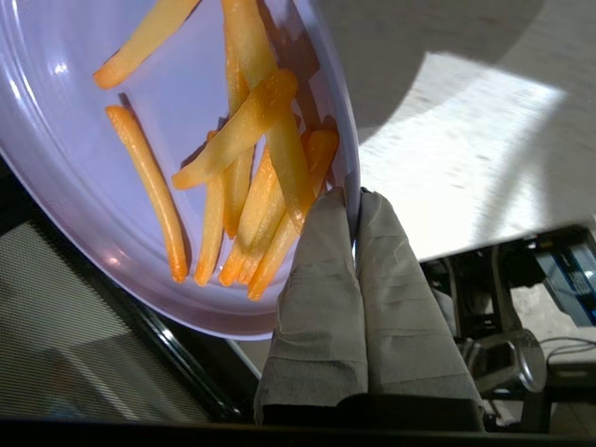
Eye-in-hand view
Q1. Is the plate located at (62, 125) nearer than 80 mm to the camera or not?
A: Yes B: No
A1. B

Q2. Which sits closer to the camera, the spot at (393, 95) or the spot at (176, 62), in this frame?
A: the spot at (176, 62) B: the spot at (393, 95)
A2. A

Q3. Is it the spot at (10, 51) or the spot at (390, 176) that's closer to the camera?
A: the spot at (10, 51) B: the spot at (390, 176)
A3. A

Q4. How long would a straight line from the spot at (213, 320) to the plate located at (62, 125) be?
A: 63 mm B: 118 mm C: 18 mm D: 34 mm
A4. B

